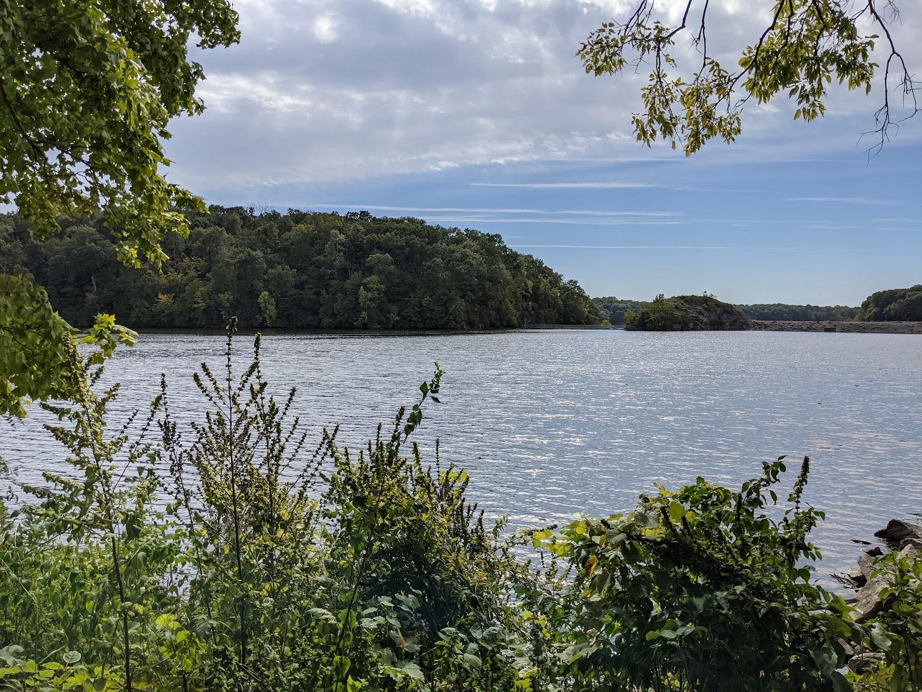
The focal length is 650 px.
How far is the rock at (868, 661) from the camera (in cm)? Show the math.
Edges: (847, 667), (884, 656)
Physical span ≈ 28.2 cm
Span in the image = √((884 - 847)² + (667 - 656)²) = 39 px
Depth = focal length · physical span / span in the image = 650 · 28.2 / 39 = 470.0 cm
